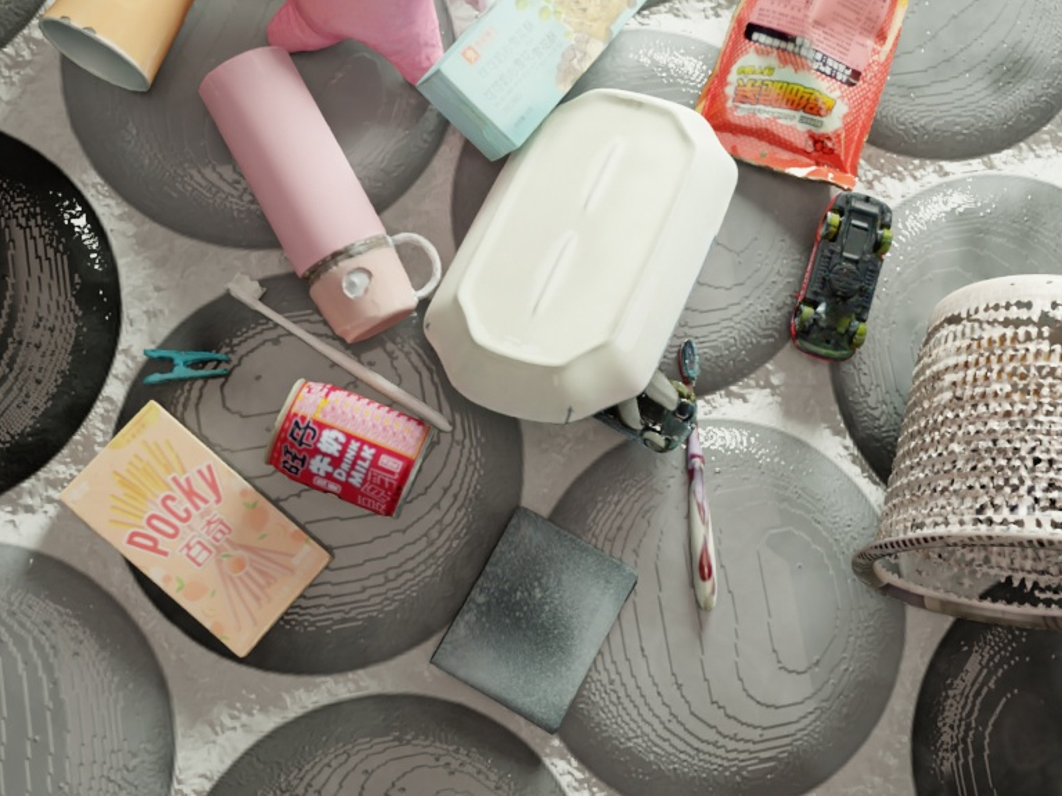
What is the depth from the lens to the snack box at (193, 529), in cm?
82.0
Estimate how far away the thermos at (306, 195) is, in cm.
84.6
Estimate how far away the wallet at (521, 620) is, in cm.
84.7
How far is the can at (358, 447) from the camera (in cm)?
82.2
